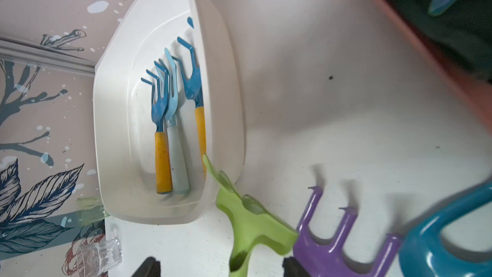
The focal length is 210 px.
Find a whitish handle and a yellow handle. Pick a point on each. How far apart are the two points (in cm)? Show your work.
Whitish handle: at (181, 188), depth ≈ 34.3 cm
Yellow handle: at (162, 158), depth ≈ 36.6 cm
Difference across the image ≈ 5.7 cm
Depth difference = 36.6 - 34.3 = 2.3 cm
Total distance = sqrt(difference across the image^2 + depth difference^2) = sqrt(5.7^2 + 2.3^2) = 6.1 cm
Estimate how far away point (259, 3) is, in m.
0.241
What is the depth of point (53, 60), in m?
0.669
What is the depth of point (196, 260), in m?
0.334
